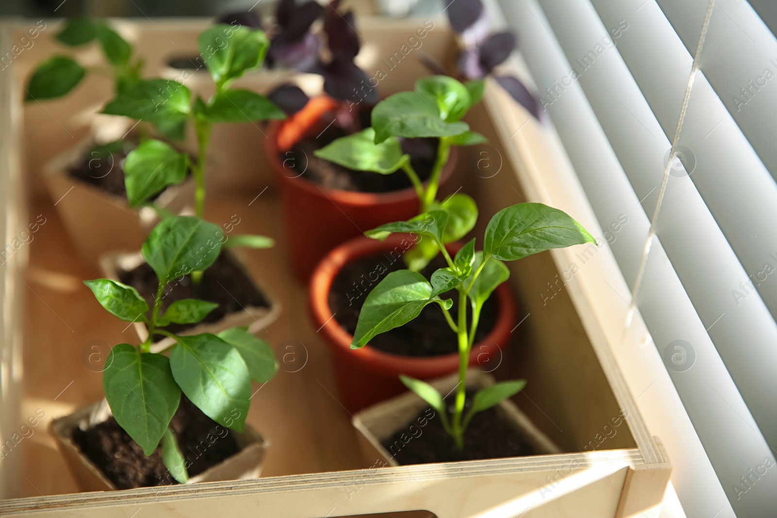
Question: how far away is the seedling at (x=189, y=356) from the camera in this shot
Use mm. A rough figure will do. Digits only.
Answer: 450

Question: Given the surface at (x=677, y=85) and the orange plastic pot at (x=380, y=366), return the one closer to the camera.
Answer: surface at (x=677, y=85)

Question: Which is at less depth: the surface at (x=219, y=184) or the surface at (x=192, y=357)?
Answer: surface at (x=192, y=357)

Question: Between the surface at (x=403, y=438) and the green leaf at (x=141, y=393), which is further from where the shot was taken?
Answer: surface at (x=403, y=438)

